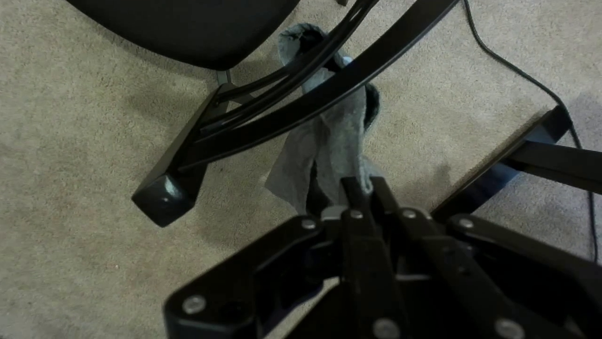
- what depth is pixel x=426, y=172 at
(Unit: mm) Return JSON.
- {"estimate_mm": 1106}
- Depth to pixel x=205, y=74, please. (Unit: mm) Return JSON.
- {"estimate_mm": 1025}
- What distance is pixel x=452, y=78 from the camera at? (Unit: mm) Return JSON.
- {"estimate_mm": 1051}
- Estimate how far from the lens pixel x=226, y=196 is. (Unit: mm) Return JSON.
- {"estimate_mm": 1102}
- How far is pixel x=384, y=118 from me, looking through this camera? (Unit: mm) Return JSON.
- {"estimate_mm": 1067}
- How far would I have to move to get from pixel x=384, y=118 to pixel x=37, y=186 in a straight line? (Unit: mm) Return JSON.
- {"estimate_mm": 1099}
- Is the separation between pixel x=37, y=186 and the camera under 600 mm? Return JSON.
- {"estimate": false}
